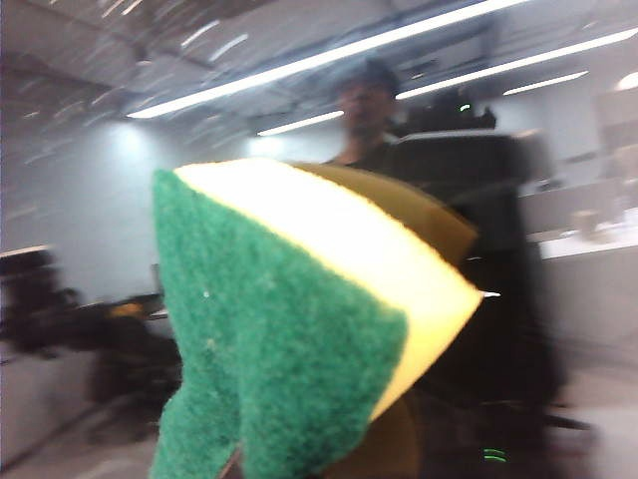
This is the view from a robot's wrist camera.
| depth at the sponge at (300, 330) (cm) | 8.3 |
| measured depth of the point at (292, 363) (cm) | 8.4 |
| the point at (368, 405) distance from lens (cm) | 8.3 |
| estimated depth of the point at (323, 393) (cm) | 8.4 |
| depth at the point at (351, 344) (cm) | 8.1 |
